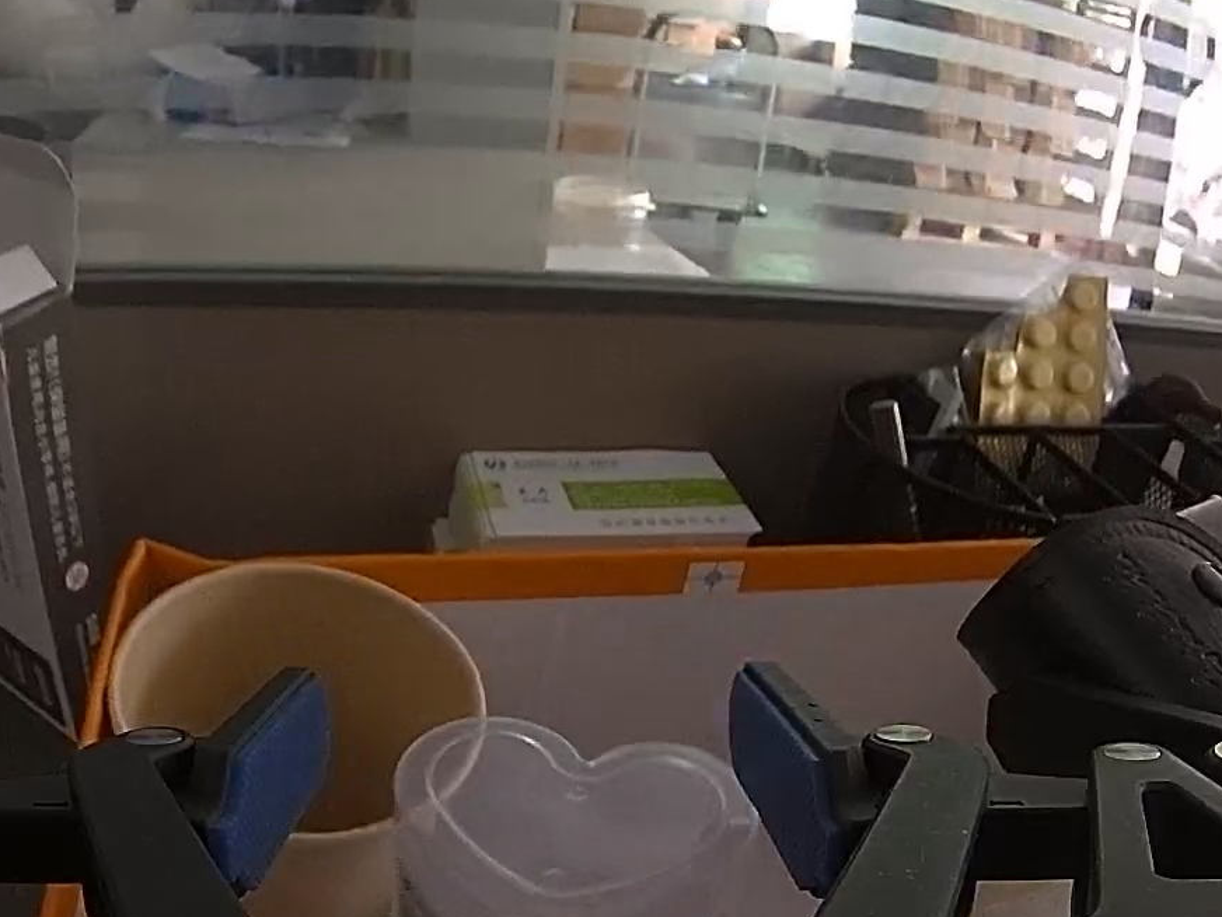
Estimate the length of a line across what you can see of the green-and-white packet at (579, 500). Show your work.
True span ≈ 9.9 cm
Edges: (450, 500), (743, 500)
Span in the image = 743 - 450 = 293 px
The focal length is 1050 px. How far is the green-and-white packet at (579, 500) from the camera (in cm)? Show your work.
Depth = focal length × true span / span in the image = 1050 × 9.9 / 293 = 35.5 cm
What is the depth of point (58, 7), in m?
0.272
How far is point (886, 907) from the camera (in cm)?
6.9
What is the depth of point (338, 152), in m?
0.313
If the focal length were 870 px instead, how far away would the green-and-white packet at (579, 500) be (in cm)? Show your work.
Depth = focal length × true span / span in the image = 870 × 9.9 / 293 = 29.4 cm
